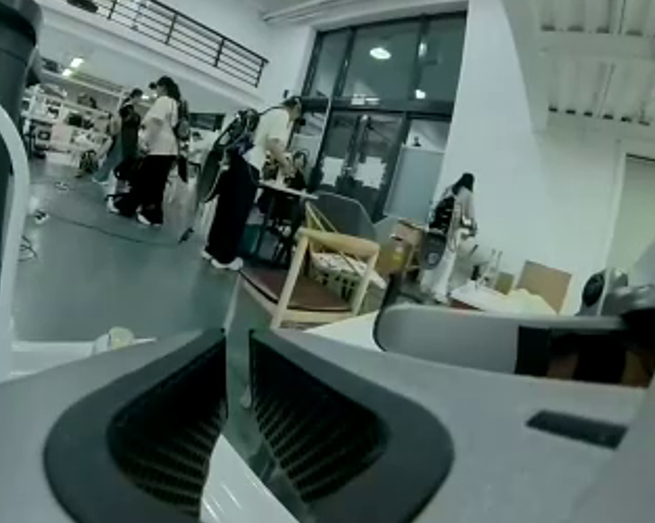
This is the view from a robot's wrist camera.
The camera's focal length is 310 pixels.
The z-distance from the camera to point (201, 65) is 16 ft.
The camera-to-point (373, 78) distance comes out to 17 ft.
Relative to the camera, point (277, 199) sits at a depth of 9 ft.
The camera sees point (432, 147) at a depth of 16 ft.
